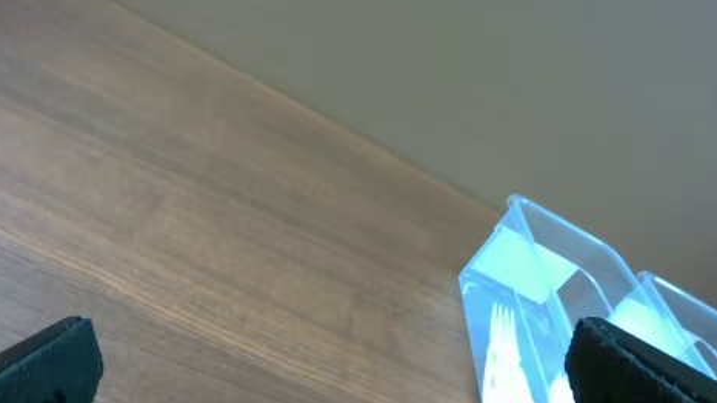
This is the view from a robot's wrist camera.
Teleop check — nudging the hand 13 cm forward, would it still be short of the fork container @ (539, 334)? Yes
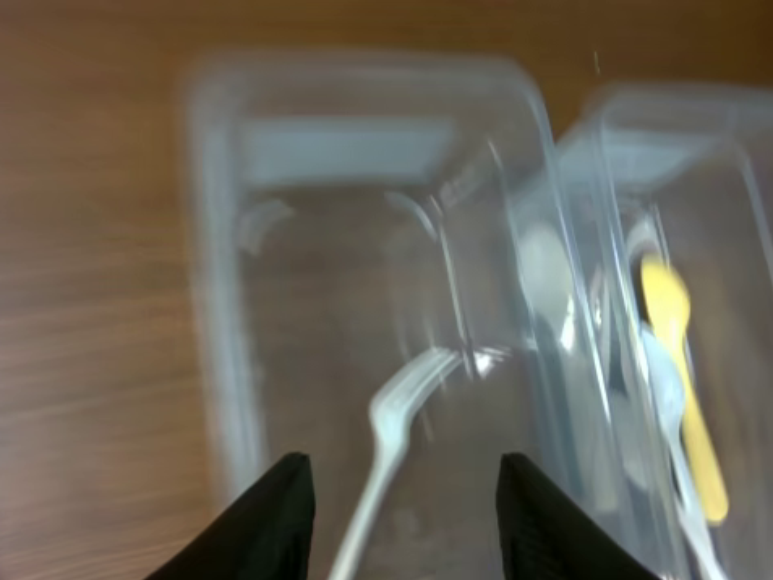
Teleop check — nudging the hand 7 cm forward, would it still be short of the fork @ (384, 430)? Yes
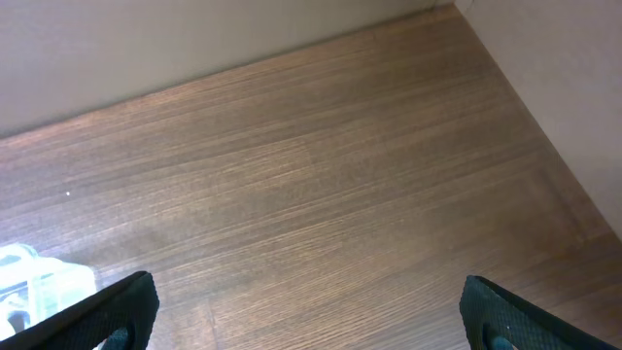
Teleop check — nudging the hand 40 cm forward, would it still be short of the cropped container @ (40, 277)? No
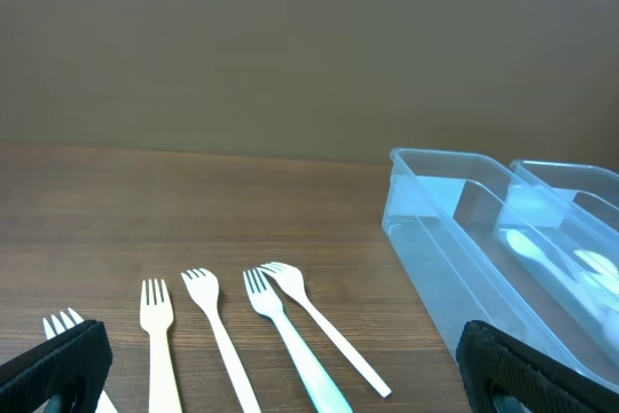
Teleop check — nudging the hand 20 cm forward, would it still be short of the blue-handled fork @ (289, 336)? No
